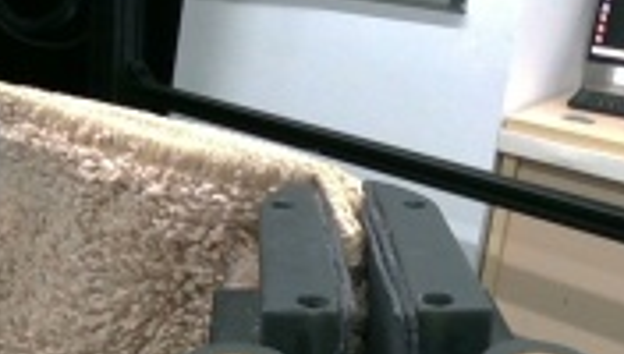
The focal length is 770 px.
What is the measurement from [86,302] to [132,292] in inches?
0.59

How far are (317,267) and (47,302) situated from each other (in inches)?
3.57

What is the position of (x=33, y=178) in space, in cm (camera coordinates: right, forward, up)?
(-5.8, 15.8, 0.0)

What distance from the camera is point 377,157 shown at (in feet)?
3.927

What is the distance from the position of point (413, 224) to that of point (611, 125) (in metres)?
1.410

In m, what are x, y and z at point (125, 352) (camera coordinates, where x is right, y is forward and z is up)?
(-0.035, 0.143, -0.033)

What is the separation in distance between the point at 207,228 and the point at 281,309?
0.048m

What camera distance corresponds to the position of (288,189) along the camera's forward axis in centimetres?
11.4

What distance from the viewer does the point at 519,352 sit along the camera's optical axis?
0.245ft

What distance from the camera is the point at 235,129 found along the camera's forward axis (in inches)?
53.53

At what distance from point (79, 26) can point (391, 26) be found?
625 millimetres

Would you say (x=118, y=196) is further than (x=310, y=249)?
Yes

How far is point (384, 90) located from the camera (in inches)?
59.13

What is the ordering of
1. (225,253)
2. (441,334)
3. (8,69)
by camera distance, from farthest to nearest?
1. (8,69)
2. (225,253)
3. (441,334)

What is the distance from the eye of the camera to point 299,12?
158.0 centimetres

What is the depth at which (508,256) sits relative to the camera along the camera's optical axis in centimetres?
149.2

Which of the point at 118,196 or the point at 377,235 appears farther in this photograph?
the point at 118,196

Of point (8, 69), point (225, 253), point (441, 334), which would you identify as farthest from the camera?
point (8, 69)

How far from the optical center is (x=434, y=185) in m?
1.149

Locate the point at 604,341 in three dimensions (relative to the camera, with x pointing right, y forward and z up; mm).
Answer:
(526, 1408, -299)

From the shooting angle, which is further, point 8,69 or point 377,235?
point 8,69

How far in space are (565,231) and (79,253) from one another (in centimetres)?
137.1

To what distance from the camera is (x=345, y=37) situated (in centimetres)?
152.9
